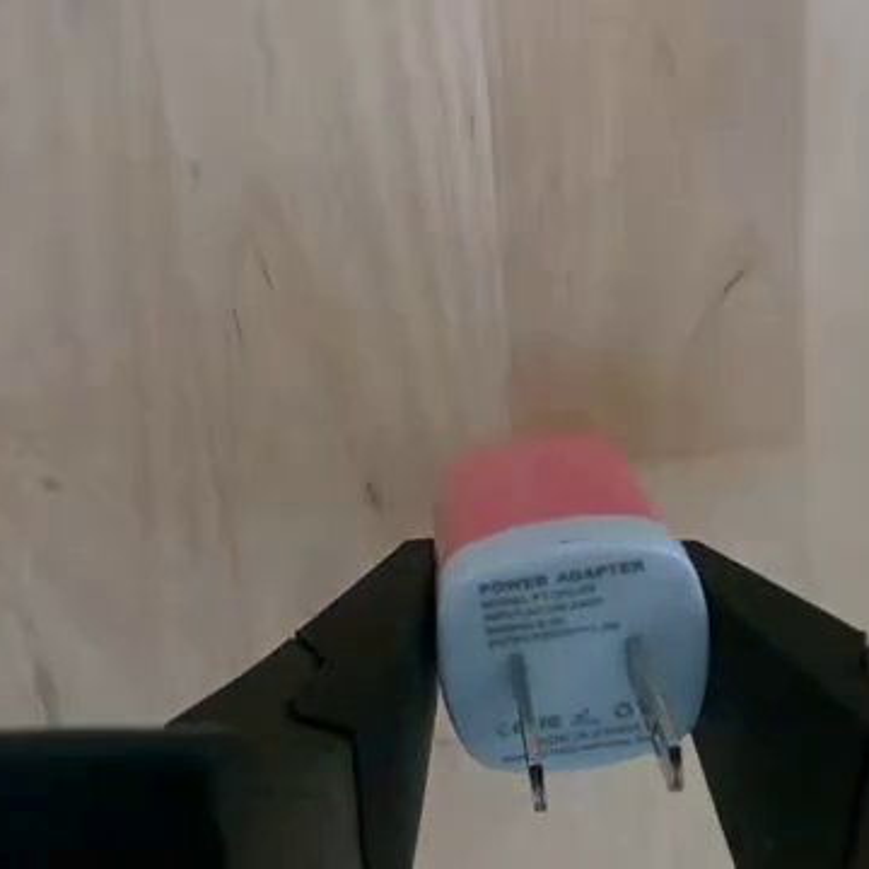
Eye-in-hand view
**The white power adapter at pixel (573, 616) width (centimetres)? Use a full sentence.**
Width-wise, the white power adapter at pixel (573, 616) comes in at 3 centimetres.

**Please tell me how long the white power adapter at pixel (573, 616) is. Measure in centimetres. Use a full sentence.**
Taking its longest dimension, the white power adapter at pixel (573, 616) measures about 4 centimetres.

